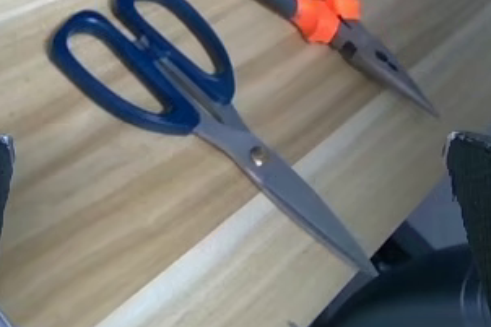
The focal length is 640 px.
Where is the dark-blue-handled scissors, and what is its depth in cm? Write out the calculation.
Pixel: (195, 98)
Endpoints: (105, 16), (351, 263)
Size in the image = √((351 - 105)² + (263 - 16)²) = 349 px
Physical size ≈ 16.2 cm
Depth = focal length · physical size / size in the image = 640 · 16.2 / 349 = 29.7 cm
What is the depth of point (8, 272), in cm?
24.0
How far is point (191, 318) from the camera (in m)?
0.25
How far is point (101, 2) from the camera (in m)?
0.33
